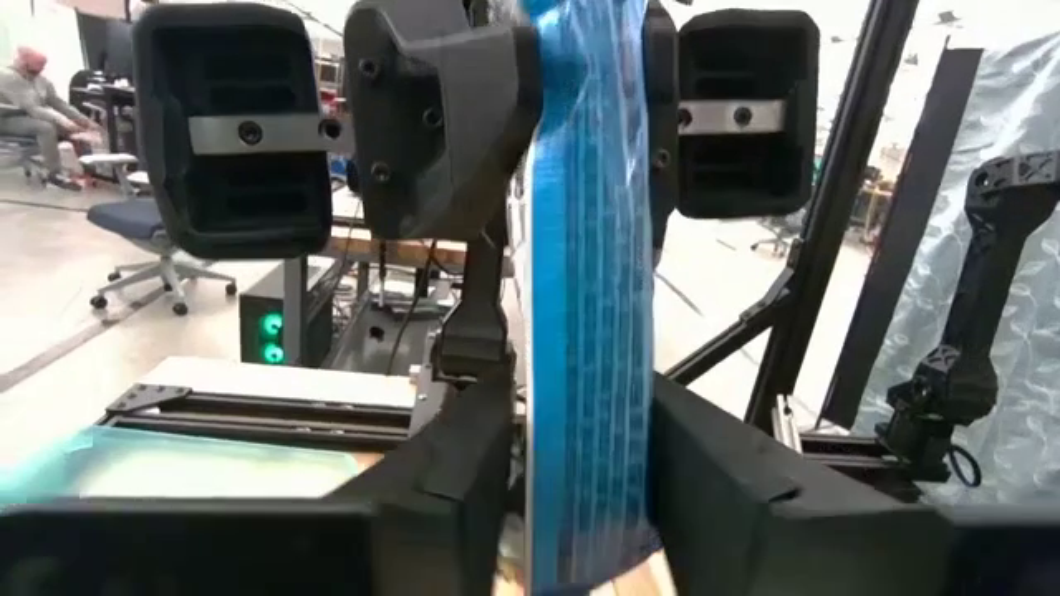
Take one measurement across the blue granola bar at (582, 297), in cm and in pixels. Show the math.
True size ≈ 2.0 cm
Edges: (532, 298), (652, 296)
Apparent size = √((652 − 532)² + (298 − 296)²) = 120 px
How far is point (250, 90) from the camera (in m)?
0.146
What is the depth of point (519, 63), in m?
0.078
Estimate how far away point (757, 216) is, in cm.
17.8
